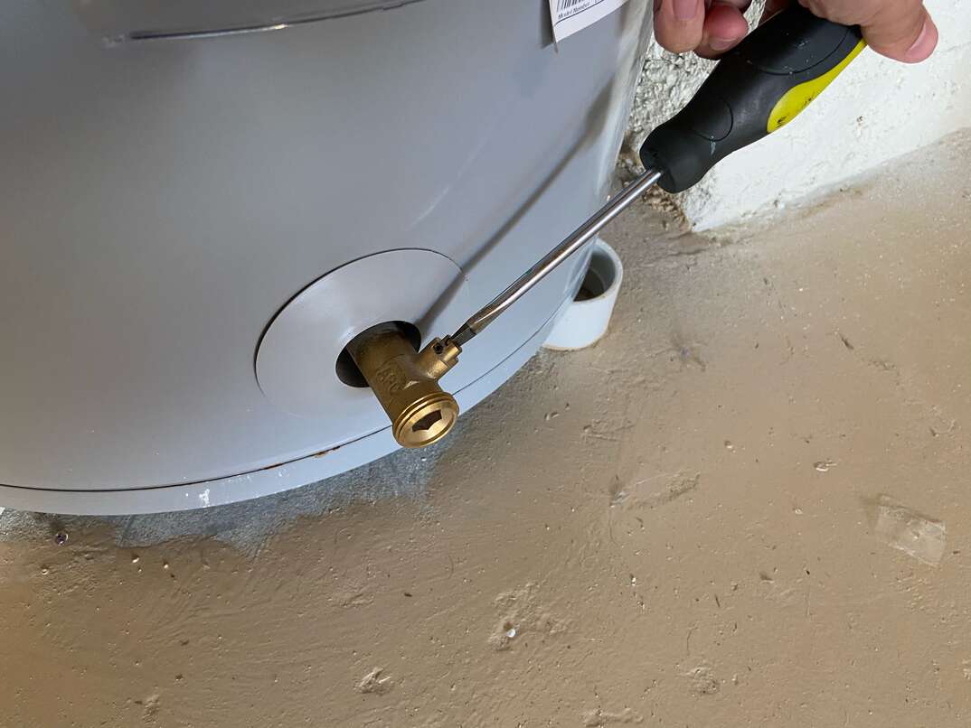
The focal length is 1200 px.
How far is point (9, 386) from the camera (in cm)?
39.4
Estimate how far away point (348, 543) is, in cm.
54.8
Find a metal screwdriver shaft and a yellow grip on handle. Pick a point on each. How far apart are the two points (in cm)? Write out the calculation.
Metal screwdriver shaft: pixel (553, 258), depth ≈ 43.3 cm
Yellow grip on handle: pixel (807, 92), depth ≈ 42.1 cm
Difference in the image plane ≈ 10.5 cm
Depth difference = 43.3 - 42.1 = 1.2 cm
Straight-line distance = sqrt(difference in the image plane^2 + depth difference^2) = sqrt(10.5^2 + 1.2^2) = 10.6 cm
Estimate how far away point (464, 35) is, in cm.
35.0
